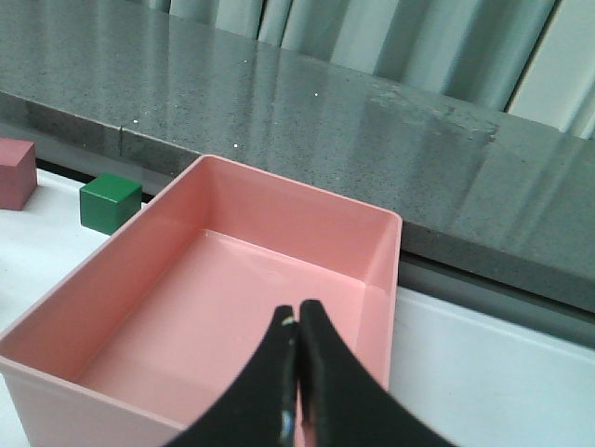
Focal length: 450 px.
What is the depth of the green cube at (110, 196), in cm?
51.3
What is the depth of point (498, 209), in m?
0.587
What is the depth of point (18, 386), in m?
0.277
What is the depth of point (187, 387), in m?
0.379
